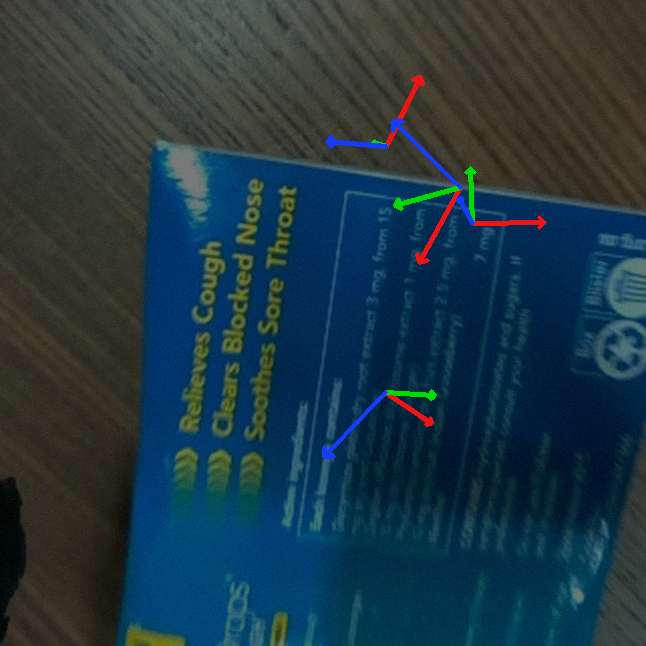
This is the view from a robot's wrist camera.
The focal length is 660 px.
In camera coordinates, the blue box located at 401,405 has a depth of 4 in.
